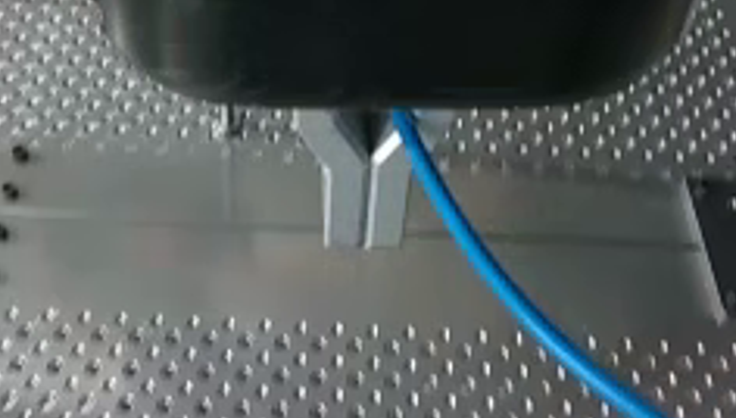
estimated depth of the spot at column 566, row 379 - 52.8 cm
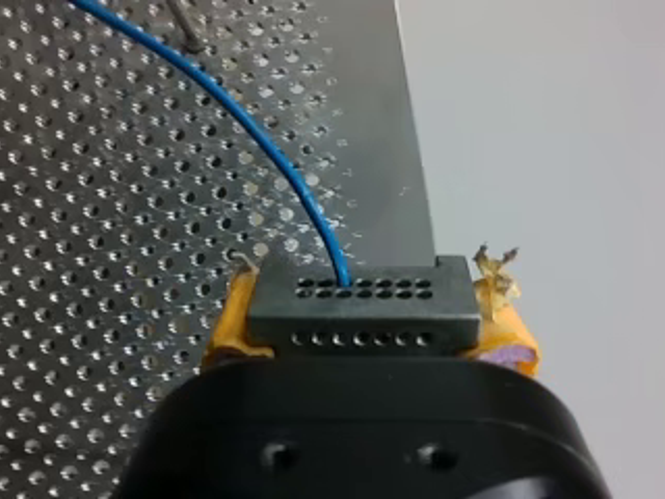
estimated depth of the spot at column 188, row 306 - 40.3 cm
